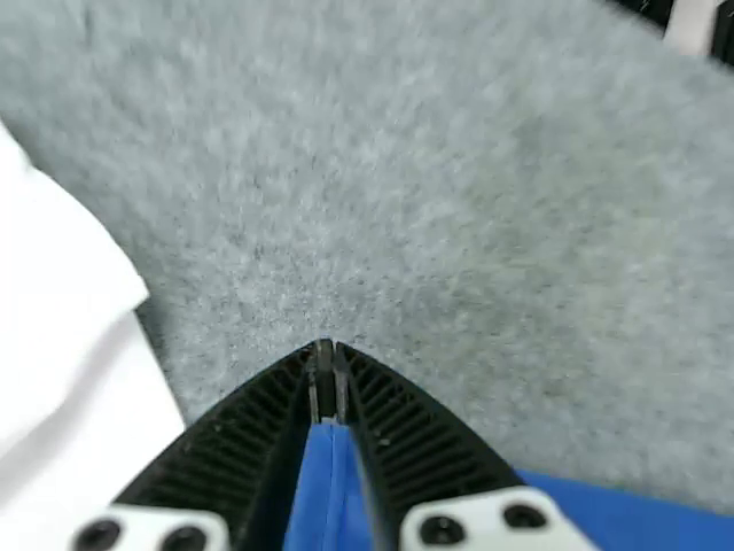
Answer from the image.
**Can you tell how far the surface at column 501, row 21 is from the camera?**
23.7 cm

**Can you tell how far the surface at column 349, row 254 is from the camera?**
21.0 cm

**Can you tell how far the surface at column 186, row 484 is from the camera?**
8.3 cm

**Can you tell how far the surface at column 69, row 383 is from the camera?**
17.6 cm

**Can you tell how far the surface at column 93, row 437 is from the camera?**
18.0 cm

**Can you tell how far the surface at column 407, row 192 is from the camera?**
21.6 cm

